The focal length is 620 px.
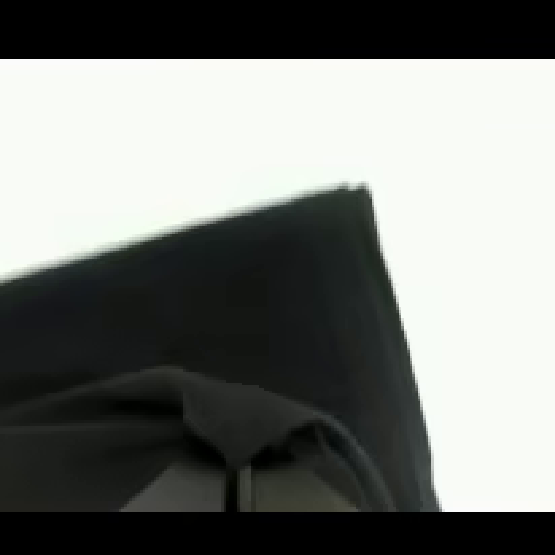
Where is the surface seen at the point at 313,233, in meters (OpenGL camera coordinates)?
(0.015, 0.018, -0.255)

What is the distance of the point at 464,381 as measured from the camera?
0.24 metres

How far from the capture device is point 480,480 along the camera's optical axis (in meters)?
0.23

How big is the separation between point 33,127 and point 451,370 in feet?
0.71

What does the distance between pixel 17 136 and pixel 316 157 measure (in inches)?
5.71

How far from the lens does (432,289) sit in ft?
0.80

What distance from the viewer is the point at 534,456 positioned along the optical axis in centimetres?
23.1

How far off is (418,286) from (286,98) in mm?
94

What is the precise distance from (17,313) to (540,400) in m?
0.22

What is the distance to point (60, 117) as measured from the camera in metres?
0.29

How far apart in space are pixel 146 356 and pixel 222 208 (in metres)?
0.07

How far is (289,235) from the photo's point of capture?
257 millimetres

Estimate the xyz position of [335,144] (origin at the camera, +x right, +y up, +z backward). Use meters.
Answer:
(0.023, 0.053, -0.255)

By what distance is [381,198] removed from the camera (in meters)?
0.25

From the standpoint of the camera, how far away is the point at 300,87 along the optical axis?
25.9 cm

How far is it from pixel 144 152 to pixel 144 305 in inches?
2.71

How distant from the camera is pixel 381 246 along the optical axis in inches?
9.78

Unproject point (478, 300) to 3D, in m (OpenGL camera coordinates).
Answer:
(0.075, -0.009, -0.239)
